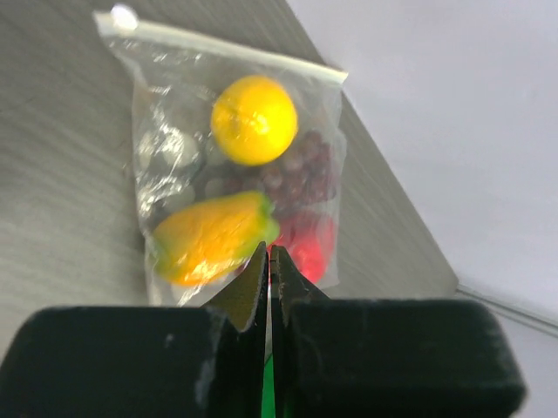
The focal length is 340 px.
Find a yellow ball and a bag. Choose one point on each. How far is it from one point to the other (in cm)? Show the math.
Yellow ball: pixel (255, 121), depth ~ 26.7 cm
Bag: pixel (239, 139), depth ~ 27.5 cm
Offset in the image plane ~ 1.8 cm
Depth offset = 27.5 - 26.7 = 0.8 cm
Straight-line distance = sqrt(offset in the image plane**2 + depth offset**2) = sqrt(1.8**2 + 0.8**2) = 2.0 cm
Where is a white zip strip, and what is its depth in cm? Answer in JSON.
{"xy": [120, 23], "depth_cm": 24.6}
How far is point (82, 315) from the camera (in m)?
0.034
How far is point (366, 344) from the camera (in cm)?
3.2
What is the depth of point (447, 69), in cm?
31.4
